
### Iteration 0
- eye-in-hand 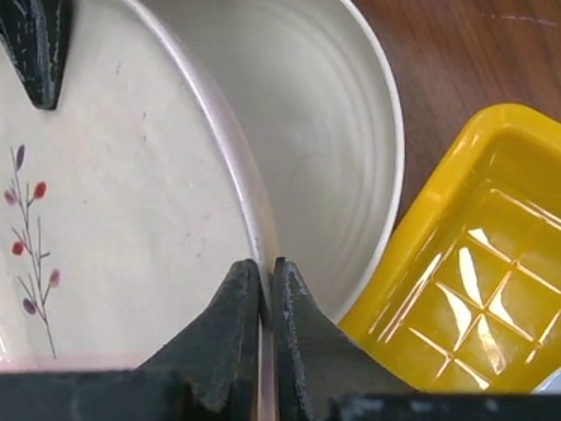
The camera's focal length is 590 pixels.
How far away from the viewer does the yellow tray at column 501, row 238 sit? about 28.3 cm
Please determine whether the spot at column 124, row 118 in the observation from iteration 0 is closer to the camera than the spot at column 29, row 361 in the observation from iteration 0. yes
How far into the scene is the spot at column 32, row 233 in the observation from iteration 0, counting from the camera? about 23.8 cm

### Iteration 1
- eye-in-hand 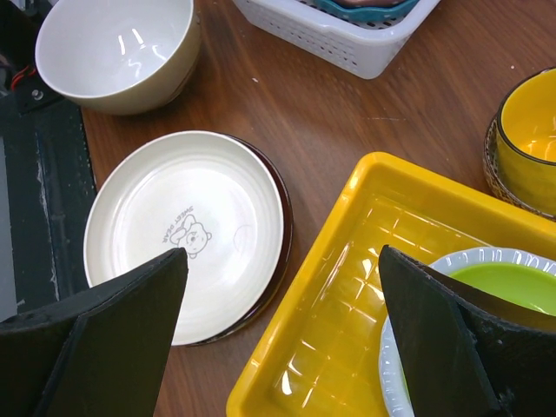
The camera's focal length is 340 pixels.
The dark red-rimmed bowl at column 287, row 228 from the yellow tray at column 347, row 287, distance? about 8.2 cm
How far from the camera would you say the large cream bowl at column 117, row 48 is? about 41.6 cm
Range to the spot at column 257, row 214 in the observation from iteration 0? about 15.7 cm
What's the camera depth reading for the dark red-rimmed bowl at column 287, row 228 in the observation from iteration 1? about 29.5 cm

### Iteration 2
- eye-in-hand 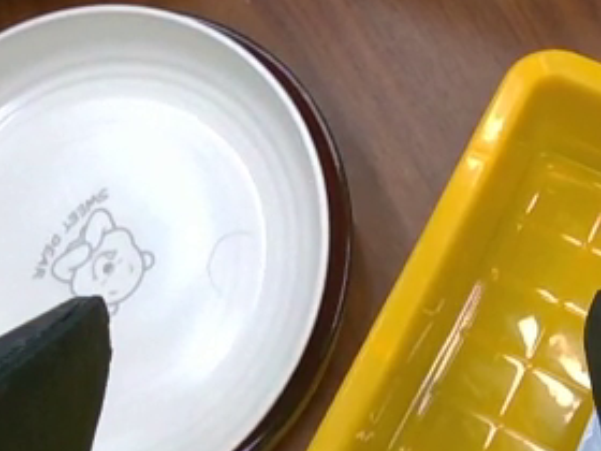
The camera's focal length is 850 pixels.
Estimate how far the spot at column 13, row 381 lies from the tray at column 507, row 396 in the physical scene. about 24.3 cm
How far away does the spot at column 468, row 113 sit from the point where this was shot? about 36.0 cm
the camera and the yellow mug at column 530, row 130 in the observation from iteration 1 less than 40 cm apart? yes
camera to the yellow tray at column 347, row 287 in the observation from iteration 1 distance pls about 31.7 cm

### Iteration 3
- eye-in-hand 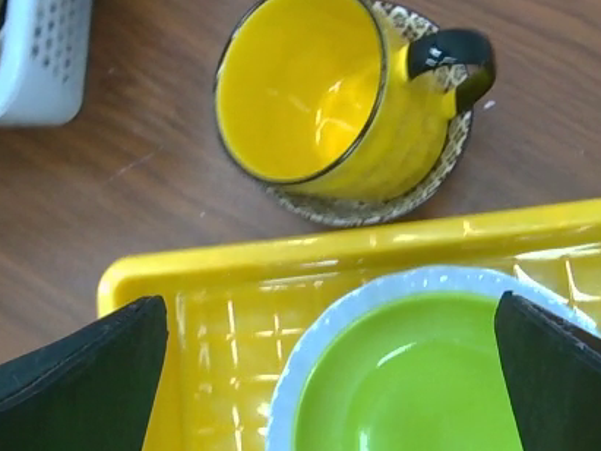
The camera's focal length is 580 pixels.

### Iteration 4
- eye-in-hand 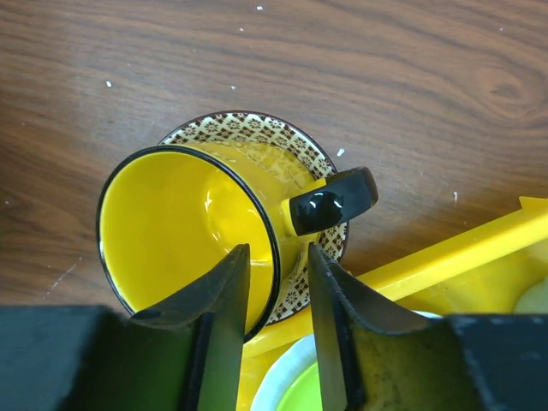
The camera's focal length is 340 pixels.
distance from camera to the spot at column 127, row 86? about 23.0 cm
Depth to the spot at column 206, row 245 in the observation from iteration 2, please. about 33.1 cm
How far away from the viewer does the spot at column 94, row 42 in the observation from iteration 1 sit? about 40.7 cm
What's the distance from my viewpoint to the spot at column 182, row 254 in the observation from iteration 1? about 14.3 cm
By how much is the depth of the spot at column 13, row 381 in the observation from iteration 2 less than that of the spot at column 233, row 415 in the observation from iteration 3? 22.3 cm
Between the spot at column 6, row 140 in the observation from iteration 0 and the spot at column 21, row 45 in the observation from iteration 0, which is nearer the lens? the spot at column 21, row 45 in the observation from iteration 0
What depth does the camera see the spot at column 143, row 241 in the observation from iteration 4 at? about 16.6 cm
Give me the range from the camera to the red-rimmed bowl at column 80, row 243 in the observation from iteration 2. about 34.4 cm
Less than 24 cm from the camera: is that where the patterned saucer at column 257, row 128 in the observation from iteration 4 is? yes
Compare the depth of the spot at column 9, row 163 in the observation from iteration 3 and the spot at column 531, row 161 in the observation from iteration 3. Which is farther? the spot at column 9, row 163 in the observation from iteration 3
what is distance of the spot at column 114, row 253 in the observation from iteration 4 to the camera about 15.3 cm
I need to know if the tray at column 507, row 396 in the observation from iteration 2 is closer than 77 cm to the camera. yes
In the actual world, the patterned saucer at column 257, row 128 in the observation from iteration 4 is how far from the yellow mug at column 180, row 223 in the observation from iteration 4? about 6.8 cm
